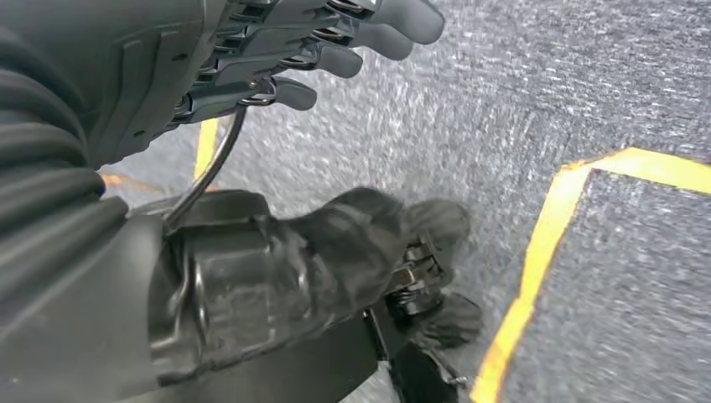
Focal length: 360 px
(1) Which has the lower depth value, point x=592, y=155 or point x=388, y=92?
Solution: point x=592, y=155
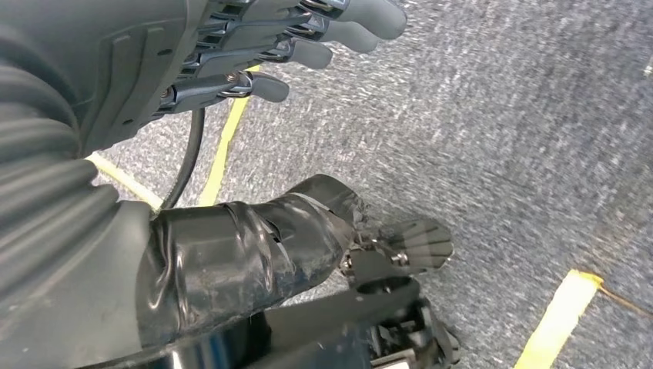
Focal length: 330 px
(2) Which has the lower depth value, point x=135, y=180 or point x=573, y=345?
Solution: point x=573, y=345
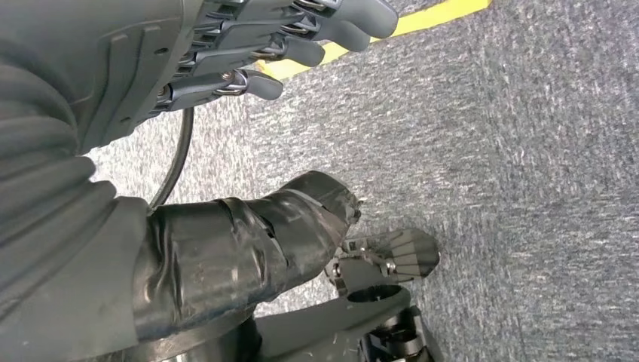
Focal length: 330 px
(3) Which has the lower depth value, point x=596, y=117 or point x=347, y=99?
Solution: point x=596, y=117
